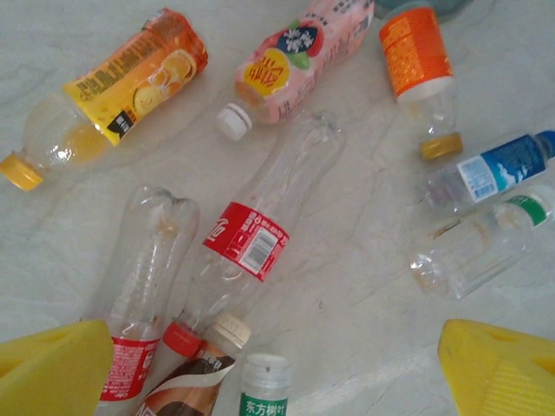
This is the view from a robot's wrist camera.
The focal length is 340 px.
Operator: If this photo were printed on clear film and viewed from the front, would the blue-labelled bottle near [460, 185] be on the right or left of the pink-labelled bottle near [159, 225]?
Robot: right
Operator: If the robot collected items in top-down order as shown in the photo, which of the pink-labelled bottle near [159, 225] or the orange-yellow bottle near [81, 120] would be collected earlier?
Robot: the orange-yellow bottle
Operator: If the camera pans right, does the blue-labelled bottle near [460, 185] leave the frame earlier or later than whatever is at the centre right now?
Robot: later
